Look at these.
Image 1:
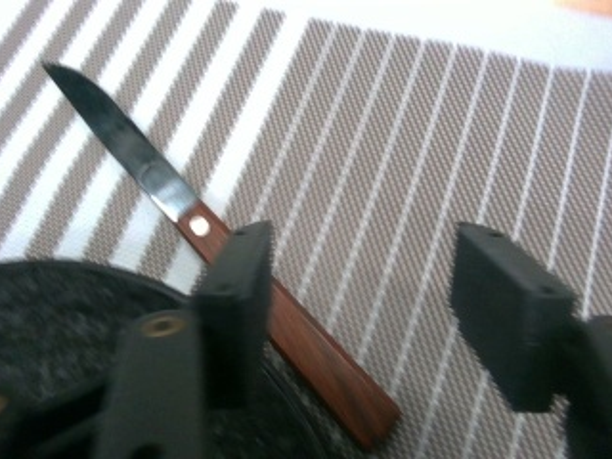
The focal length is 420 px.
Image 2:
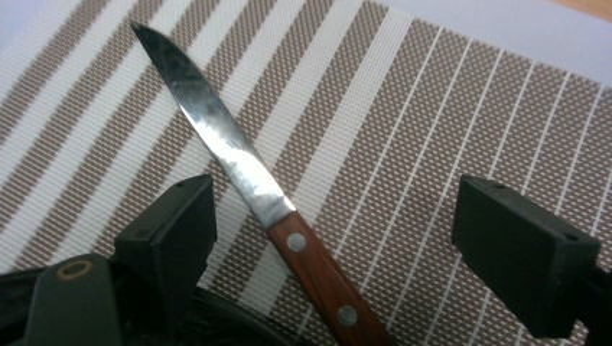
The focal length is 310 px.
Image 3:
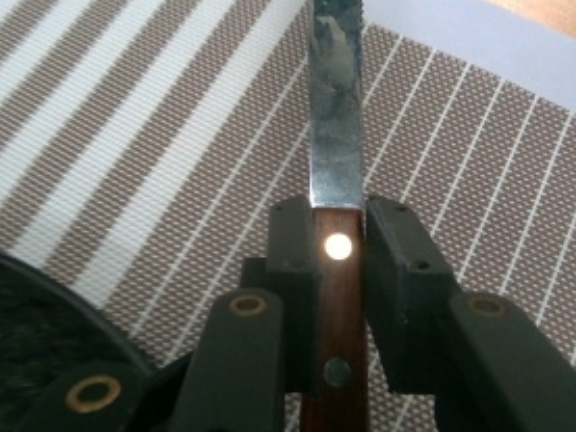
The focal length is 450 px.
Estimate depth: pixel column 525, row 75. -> The camera sees pixel column 525, row 75 at a depth of 6.1 in.
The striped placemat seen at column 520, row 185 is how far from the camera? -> The striped placemat seen at column 520, row 185 is at a depth of 5.6 in.
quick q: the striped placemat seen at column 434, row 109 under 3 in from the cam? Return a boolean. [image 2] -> False
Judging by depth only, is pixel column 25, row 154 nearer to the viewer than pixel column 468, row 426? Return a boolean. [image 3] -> False
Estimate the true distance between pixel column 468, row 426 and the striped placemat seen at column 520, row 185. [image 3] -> The actual distance between pixel column 468, row 426 and the striped placemat seen at column 520, row 185 is close to 3.9 in.
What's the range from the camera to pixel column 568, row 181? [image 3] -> Pixel column 568, row 181 sits 5.7 in from the camera.
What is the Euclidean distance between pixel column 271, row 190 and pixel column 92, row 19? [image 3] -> Pixel column 271, row 190 and pixel column 92, row 19 sit about 3.5 in from each other.
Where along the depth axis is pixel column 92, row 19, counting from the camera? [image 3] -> Pixel column 92, row 19 is at a depth of 6.1 in.
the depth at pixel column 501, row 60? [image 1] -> The photo places pixel column 501, row 60 at a depth of 6.4 in.
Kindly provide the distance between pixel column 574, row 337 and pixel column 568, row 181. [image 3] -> The actual distance between pixel column 574, row 337 and pixel column 568, row 181 is close to 1.9 in.
